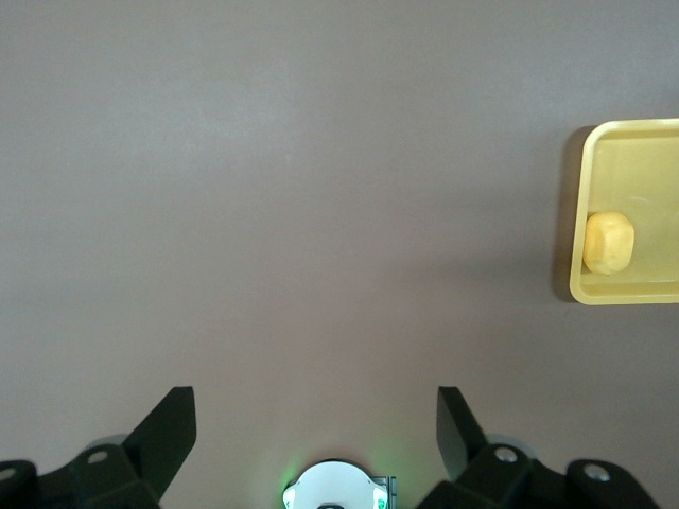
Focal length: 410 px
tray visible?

yep

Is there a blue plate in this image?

nope

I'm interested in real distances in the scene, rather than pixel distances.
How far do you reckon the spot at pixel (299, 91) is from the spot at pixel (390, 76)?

12.9 cm

